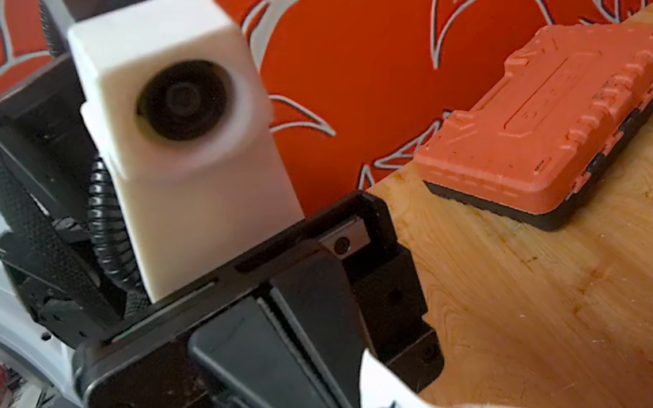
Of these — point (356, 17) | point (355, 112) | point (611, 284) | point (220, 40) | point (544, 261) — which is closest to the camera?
point (220, 40)

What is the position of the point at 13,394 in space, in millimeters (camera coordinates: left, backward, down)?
(395, -781, 231)

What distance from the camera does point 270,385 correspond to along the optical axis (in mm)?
134

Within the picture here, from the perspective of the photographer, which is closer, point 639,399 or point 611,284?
point 639,399

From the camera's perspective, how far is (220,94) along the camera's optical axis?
13.6 cm

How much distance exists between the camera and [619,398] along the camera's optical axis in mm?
330

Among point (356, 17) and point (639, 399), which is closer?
point (639, 399)

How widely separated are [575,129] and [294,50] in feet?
1.176

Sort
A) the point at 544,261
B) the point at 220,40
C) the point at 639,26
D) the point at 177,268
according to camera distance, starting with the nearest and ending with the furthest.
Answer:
the point at 220,40, the point at 177,268, the point at 544,261, the point at 639,26

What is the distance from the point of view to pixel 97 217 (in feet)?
0.582

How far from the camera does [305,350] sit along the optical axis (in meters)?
0.138

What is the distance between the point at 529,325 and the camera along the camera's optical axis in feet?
1.351

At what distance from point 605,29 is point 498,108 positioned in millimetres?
159

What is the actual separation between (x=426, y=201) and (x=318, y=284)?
19.11 inches

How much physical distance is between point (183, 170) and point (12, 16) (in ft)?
1.891

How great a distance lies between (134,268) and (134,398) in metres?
0.039

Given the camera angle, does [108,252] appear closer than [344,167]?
Yes

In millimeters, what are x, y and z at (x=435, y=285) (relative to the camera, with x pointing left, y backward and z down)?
(-108, -506, 73)

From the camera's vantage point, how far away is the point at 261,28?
2.161 ft

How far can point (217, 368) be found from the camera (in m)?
0.142

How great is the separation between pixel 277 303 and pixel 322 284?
13 mm

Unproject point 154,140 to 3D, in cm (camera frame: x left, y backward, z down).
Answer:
(3.8, -13.3, -1.4)

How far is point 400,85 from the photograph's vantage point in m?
0.717
